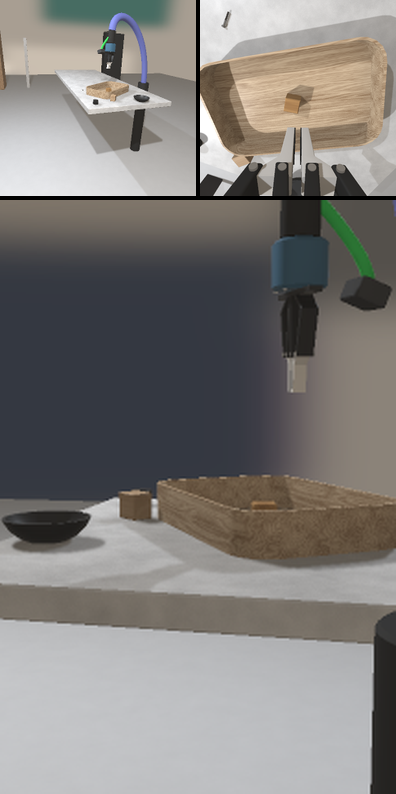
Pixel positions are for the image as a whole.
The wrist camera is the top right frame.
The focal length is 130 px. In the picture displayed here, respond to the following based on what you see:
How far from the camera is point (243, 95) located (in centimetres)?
26.6

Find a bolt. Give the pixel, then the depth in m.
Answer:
(225,20), 0.218 m

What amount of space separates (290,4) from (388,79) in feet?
0.699

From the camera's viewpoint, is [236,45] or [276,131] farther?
[276,131]

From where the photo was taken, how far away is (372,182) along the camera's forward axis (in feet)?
1.103

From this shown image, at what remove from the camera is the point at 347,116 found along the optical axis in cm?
26.9

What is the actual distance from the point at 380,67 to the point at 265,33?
194 mm

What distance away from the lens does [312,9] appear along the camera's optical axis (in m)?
0.209

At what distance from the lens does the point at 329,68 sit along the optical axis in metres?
0.237

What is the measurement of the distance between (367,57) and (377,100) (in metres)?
0.074

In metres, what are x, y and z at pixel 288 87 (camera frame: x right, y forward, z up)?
(-0.018, 0.255, 0.019)

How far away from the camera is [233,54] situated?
241mm

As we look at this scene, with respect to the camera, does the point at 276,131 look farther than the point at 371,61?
Yes

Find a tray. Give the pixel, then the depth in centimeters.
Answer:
(313,74), 24.3 centimeters

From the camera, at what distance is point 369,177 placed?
13.01 inches

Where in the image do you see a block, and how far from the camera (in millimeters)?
(242, 160), 289 millimeters

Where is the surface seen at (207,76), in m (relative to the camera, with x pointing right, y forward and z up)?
(-0.160, 0.237, 0.038)

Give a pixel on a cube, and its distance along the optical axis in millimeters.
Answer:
(292, 103), 236 millimeters

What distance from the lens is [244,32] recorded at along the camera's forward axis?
0.227 meters

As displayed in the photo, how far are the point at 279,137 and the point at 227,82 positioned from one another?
6.18 inches
